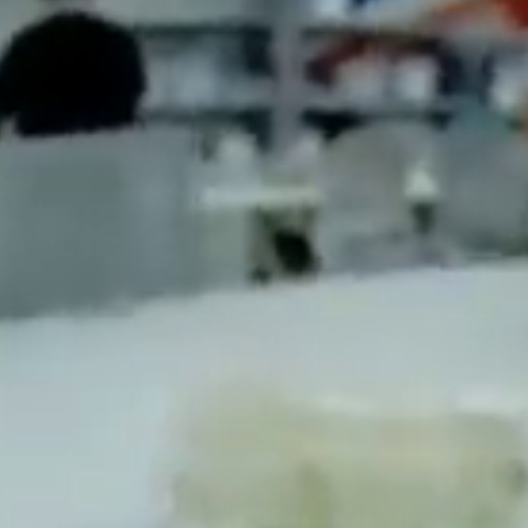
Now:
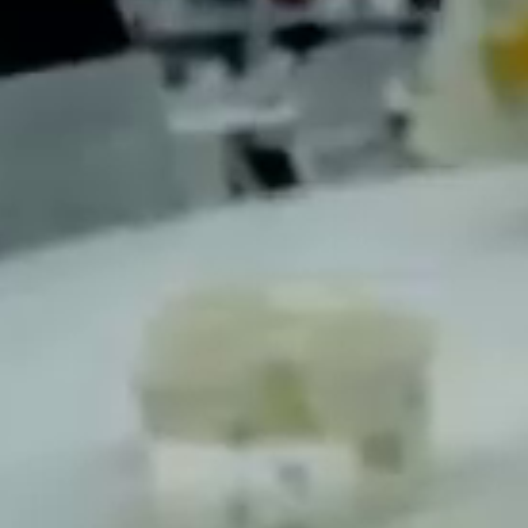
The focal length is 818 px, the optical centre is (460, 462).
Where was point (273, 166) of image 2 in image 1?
[296, 248]
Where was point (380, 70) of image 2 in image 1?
[406, 158]
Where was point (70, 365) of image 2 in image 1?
[91, 439]
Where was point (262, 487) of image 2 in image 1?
out of view
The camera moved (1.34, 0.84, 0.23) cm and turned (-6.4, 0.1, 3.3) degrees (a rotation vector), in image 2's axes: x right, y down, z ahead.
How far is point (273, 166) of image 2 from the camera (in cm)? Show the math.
Same point in image 1: (296, 248)
Lens distortion: too large to triangulate
Depth ~ 278.6 cm
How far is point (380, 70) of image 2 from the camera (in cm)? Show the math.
Same point in image 1: (406, 158)
Lens distortion: too large to triangulate
Depth ~ 284.4 cm
